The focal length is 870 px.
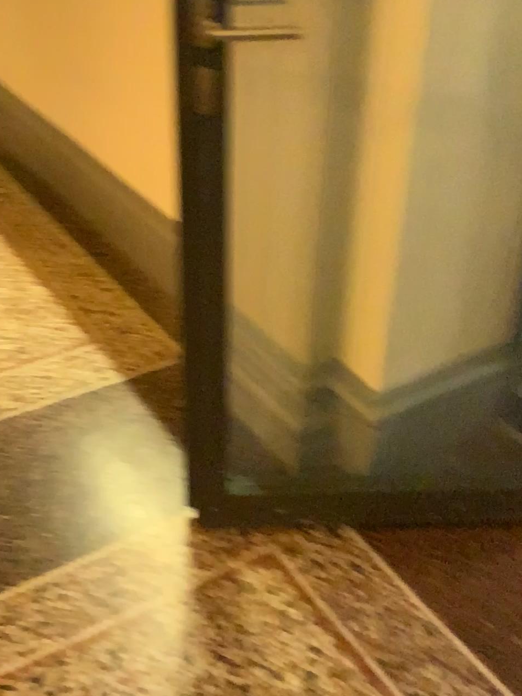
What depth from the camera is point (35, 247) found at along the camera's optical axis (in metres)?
2.95

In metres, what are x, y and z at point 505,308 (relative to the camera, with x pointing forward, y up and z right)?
(2.07, 0.09, 0.58)

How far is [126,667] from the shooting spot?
1.59 m

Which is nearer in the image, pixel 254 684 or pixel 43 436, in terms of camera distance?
pixel 254 684

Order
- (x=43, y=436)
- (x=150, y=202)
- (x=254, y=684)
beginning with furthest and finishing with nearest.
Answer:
(x=150, y=202) > (x=43, y=436) > (x=254, y=684)

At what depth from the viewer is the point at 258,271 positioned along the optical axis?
206 centimetres

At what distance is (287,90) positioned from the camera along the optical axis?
1775mm

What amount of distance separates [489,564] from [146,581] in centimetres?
70

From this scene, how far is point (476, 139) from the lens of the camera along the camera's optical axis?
173 centimetres

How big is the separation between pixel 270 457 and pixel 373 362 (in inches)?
12.3

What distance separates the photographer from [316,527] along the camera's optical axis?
1.87m

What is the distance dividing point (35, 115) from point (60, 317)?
4.16 ft

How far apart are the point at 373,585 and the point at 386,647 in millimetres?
146

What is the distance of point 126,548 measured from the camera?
5.98 feet

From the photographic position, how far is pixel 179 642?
5.37 ft

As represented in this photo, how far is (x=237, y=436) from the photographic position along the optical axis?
78.2 inches

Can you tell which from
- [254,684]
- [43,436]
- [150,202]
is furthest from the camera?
[150,202]

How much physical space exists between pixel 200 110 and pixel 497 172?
0.74 m

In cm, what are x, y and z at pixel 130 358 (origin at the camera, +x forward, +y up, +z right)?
(239, -3, -36)

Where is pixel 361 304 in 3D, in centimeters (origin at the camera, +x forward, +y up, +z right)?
(187, 9, 22)

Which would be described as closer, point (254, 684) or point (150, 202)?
point (254, 684)

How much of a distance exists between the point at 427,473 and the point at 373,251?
50 cm
